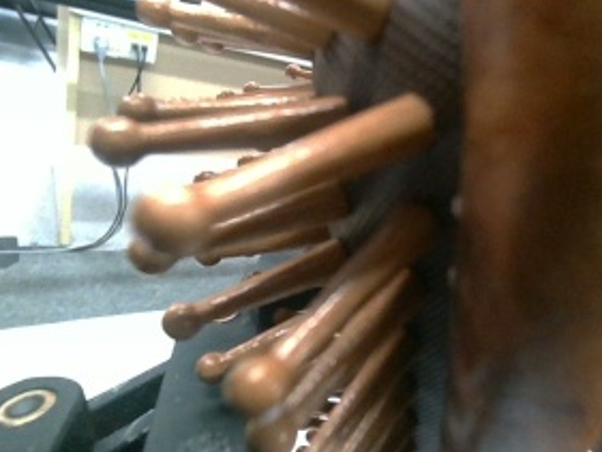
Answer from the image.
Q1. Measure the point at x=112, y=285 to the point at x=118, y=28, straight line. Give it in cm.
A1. From the point at x=112, y=285 to the point at x=118, y=28 it is 69.8 cm.

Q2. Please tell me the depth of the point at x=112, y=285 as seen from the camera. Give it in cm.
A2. The distance between the lens and the point at x=112, y=285 is 141.4 cm.

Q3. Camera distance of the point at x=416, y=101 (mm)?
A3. The camera is separated from the point at x=416, y=101 by 52 mm.

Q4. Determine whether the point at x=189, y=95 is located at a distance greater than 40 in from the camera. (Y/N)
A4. Y

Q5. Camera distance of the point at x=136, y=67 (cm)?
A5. The estimated depth of the point at x=136, y=67 from the camera is 130.0 cm.

